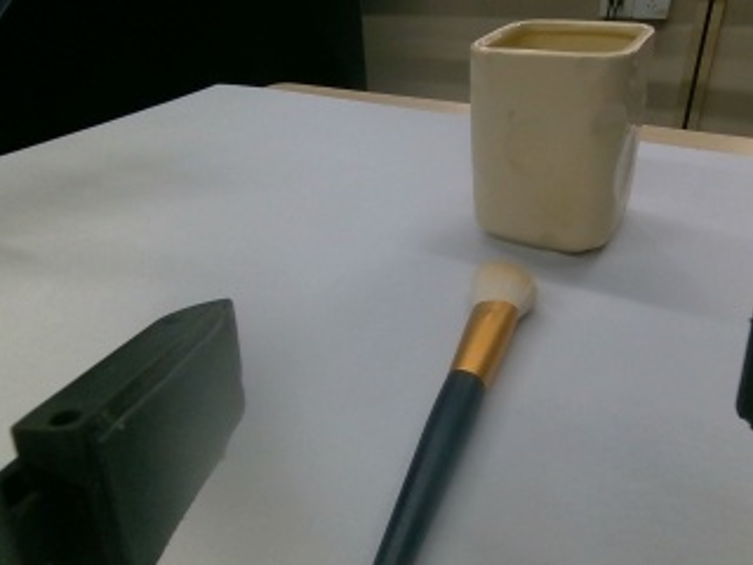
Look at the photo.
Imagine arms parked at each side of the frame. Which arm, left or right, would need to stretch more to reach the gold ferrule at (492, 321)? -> Left.
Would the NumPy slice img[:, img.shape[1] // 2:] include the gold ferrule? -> Yes.
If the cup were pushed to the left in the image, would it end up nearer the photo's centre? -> Yes.
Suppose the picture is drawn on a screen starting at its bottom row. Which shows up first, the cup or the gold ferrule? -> The gold ferrule.
